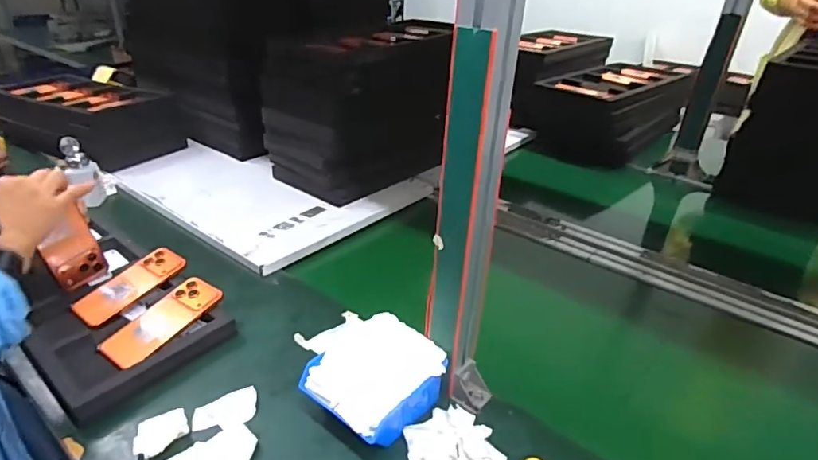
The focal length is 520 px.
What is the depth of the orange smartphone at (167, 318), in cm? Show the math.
Edges: (110, 361), (211, 285)
Real size across the view ~ 18.2 cm
Apparent size = sqrt((211 - 110)**2 + (361 - 285)**2) = 126 px
Depth = focal length * real size / apparent size = 520 * 18.2 / 126 = 75.1 cm
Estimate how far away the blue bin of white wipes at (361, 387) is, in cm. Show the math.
Edges: (295, 336), (408, 426)
Real size across the view ~ 17.5 cm
Apparent size = sqrt((408 - 295)**2 + (426 - 336)**2) = 144 px
Depth = focal length * real size / apparent size = 520 * 17.5 / 144 = 63.2 cm
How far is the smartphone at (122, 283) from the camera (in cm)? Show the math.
Edges: (81, 320), (179, 255)
Real size across the view ~ 18.5 cm
Apparent size = sqrt((179 - 81)**2 + (320 - 255)**2) = 118 px
Depth = focal length * real size / apparent size = 520 * 18.5 / 118 = 81.5 cm
